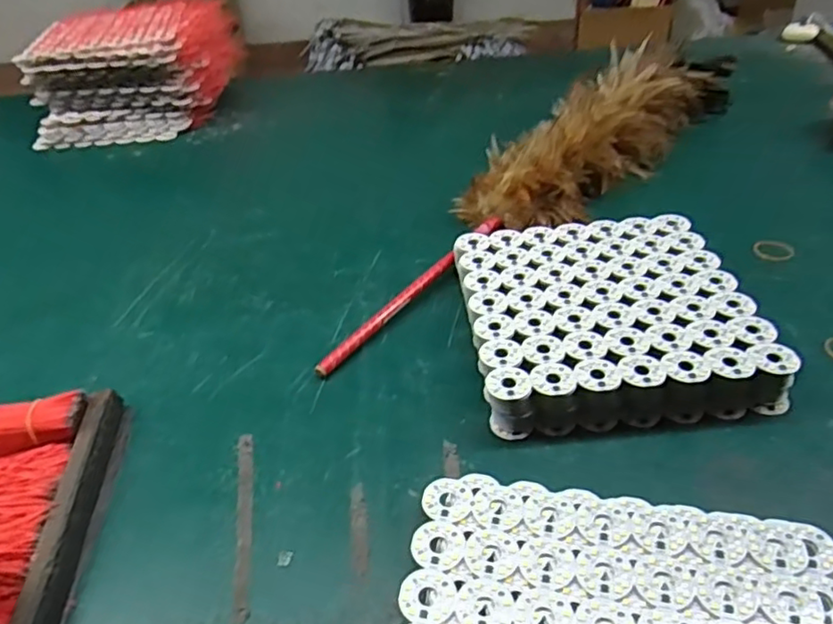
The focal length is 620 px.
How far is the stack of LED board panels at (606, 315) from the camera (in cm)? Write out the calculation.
Endpoints: (482, 389), (800, 357)
Real size ≈ 26.2 cm
Apparent size = √((800 − 482)² + (389 − 357)²) = 320 px
Depth = focal length × real size ÷ apparent size = 620 × 26.2 ÷ 320 = 50.8 cm
